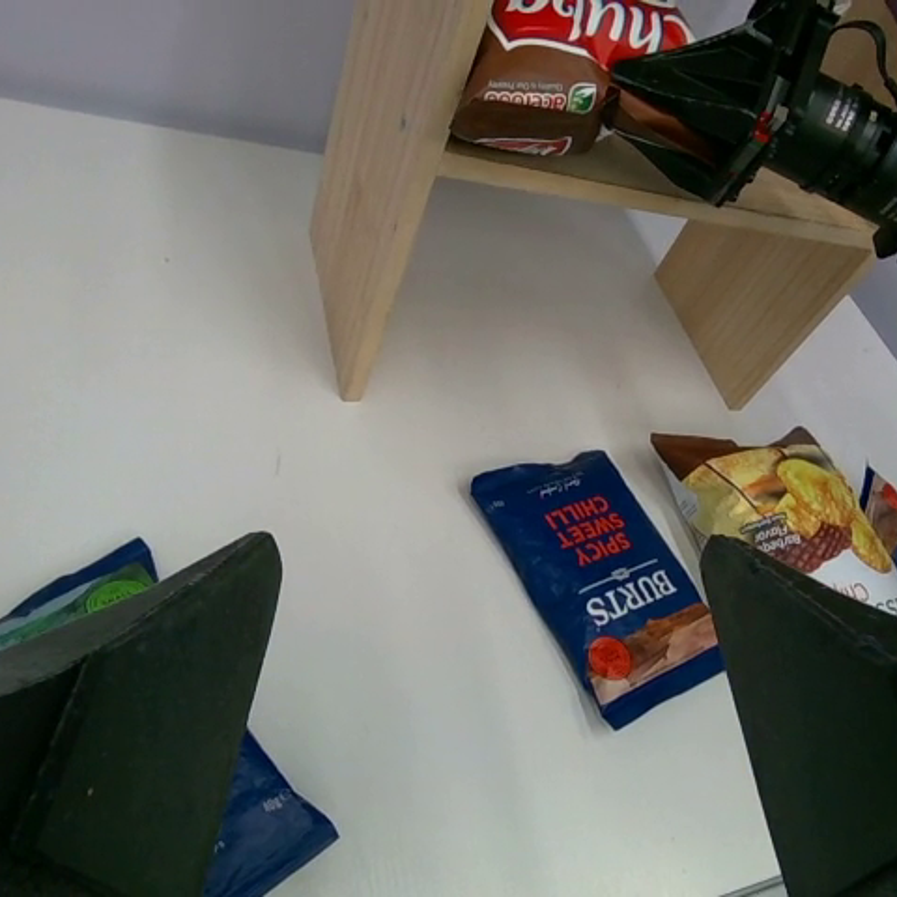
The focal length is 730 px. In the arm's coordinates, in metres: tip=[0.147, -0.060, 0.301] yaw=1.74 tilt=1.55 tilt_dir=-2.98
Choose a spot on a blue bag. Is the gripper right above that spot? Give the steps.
Blue bag: pixel (621, 606)
Spot straight below the gripper: (303, 832)
Gap right in the image ≈ 0.186 m
Gap up in the image ≈ 0.157 m
Image right, in the arm's axes = (cos(yaw), sin(yaw)) = (cos(1.74), sin(1.74)) = (-0.168, 0.986)
Image up, in the arm's axes = (-sin(yaw), cos(yaw)) = (-0.986, -0.168)
Move = gap right * image right + gap up * image up = 0.186 * (-0.168, 0.986) + 0.157 * (-0.986, -0.168) = (-0.186, 0.157) m
New position = tip + move = (0.147, -0.060) + (-0.186, 0.157) = (-0.039, 0.097) m
Length of the move = sqrt((-0.186)^2 + 0.157^2) = 0.243 m
Lined up (within 0.02 m)? 0.243 >= 0.02, so no
